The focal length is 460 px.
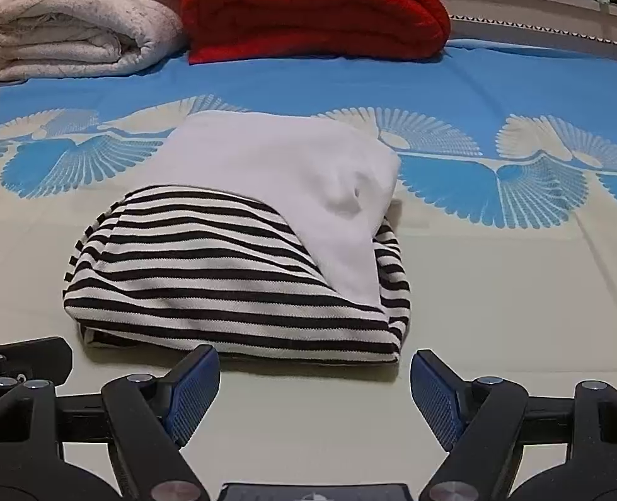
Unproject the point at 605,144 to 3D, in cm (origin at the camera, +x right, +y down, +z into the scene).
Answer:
(47.7, -17.0, 63.9)

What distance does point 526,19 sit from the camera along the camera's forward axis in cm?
125.5

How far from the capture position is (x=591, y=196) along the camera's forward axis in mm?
515

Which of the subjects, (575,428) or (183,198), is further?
(183,198)

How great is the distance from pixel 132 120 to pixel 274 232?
1.518 feet

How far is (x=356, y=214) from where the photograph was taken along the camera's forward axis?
15.39 inches

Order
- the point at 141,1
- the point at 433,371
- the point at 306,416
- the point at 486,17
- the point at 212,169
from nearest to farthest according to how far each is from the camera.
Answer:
the point at 433,371, the point at 306,416, the point at 212,169, the point at 141,1, the point at 486,17

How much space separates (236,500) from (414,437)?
264 millimetres

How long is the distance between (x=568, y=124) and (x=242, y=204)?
0.607 meters

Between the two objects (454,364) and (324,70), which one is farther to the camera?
(324,70)

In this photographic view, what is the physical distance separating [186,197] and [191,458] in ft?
0.673

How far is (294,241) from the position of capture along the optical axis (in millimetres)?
368

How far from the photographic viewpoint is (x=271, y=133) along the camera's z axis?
0.441 metres

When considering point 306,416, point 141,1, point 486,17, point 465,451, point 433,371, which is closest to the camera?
point 465,451

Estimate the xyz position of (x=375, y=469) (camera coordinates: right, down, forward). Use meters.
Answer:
(0.042, 0.138, 0.274)

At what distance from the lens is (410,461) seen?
0.906 ft

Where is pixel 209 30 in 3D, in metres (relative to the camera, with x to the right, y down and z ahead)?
(-0.215, -0.476, 0.931)

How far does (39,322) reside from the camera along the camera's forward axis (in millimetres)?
379

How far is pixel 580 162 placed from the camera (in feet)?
1.935

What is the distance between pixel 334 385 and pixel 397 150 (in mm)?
388

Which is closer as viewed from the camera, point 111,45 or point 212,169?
point 212,169

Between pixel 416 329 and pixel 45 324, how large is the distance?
323 millimetres

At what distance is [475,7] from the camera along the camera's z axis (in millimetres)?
1266
